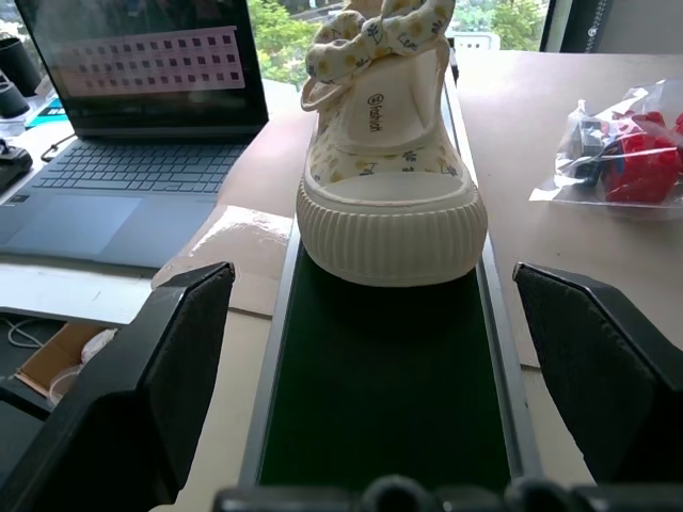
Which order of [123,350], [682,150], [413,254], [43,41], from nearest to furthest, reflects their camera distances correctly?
[123,350] → [413,254] → [682,150] → [43,41]

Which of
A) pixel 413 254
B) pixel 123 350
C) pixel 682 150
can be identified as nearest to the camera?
pixel 123 350

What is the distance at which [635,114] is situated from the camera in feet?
0.947

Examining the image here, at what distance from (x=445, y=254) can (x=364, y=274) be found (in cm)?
3.1

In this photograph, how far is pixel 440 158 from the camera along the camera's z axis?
6.71 inches

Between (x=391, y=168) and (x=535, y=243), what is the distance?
0.147 metres

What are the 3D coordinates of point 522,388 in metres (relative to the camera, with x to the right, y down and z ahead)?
(0.058, 0.042, 0.134)

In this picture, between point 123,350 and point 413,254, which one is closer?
point 123,350

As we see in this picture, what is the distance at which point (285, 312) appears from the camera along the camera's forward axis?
171 mm

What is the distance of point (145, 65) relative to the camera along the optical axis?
500 mm

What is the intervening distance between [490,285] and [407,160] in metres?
0.060

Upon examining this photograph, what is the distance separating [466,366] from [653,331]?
78 mm

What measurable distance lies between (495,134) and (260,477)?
329mm

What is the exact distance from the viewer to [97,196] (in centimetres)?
48.1

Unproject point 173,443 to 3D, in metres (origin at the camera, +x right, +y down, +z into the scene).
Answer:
(-0.026, 0.029, 0.065)

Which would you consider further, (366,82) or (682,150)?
(682,150)

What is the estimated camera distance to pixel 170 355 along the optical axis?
0.064 meters

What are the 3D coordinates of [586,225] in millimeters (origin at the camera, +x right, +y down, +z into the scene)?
(162, -22, 276)

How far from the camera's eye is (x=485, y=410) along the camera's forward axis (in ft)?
0.425

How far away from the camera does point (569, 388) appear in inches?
3.10

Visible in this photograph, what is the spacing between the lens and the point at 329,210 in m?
0.161

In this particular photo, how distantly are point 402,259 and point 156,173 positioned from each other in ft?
1.435

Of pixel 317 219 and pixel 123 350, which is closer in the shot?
pixel 123 350
